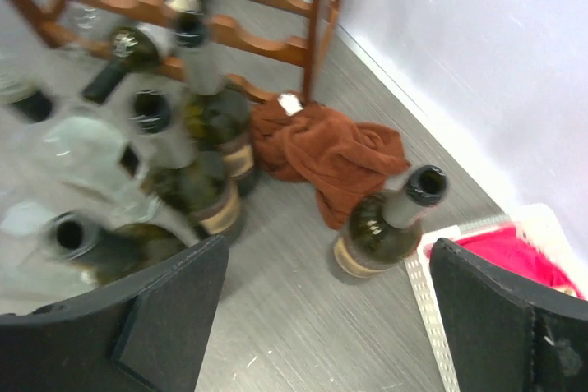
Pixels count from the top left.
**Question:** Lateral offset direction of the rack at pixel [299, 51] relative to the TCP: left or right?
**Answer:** left

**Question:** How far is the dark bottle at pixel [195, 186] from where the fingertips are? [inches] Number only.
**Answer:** 8.2

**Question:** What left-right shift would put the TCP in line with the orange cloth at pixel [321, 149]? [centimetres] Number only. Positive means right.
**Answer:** -1.3

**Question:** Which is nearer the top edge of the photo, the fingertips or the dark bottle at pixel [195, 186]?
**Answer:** the dark bottle at pixel [195, 186]

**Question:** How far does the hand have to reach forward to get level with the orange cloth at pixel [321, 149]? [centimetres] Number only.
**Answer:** 30.4

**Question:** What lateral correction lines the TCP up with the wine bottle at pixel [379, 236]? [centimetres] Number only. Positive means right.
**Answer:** 4.5

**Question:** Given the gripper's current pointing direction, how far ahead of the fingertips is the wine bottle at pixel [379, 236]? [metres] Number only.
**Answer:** 0.098

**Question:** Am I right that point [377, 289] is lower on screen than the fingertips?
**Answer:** yes

